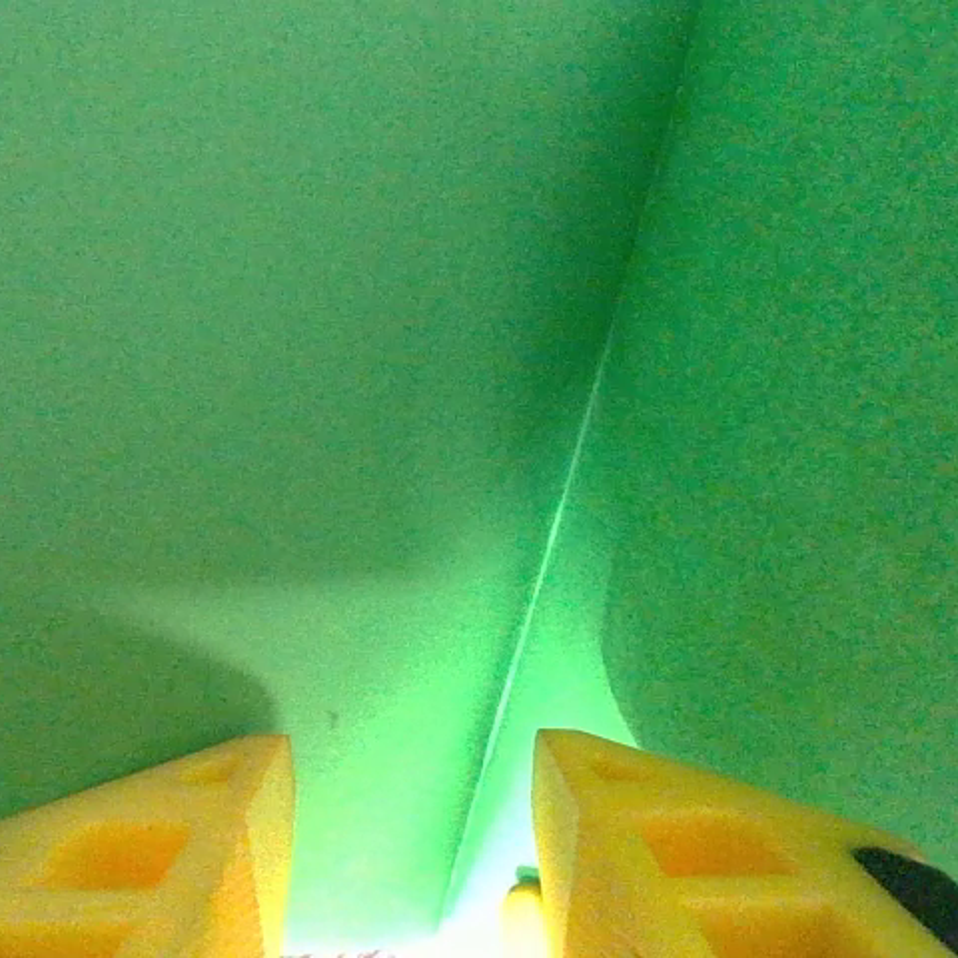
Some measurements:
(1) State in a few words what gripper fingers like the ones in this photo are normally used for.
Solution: Grasping and holding objects.
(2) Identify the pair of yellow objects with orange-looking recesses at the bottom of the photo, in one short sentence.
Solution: They are the fingers of a gripper.
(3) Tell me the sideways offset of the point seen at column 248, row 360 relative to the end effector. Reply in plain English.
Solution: Something like 1.4 cm to the left.
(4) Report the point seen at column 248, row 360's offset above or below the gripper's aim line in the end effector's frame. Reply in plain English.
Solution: Move 5.3 cm up.
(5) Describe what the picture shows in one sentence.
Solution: Two yellow gripper fingers reach in from the bottom of a close, grainy view of green surfaces that meet along a slanting line, with bright light coming in near the bottom.
